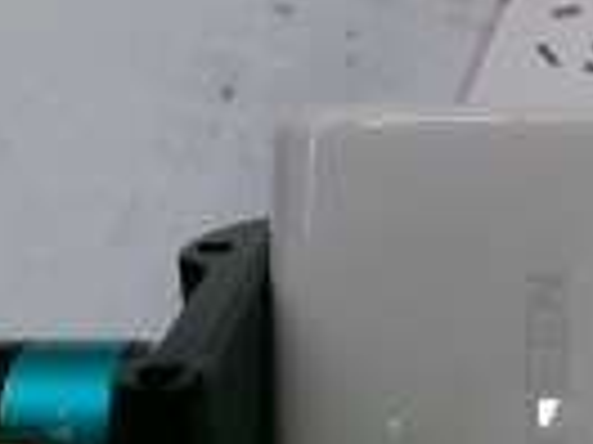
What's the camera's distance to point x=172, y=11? approximately 0.324 meters
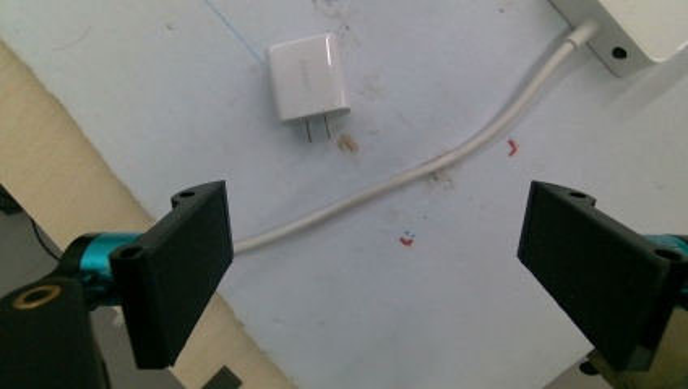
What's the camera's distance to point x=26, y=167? approximately 0.260 meters
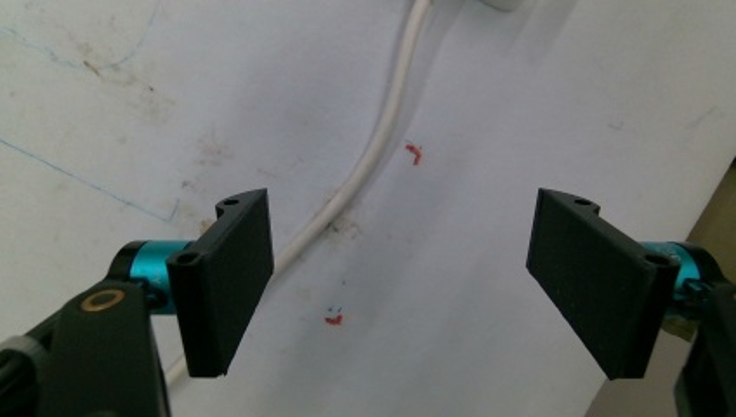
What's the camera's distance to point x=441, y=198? approximately 0.194 meters
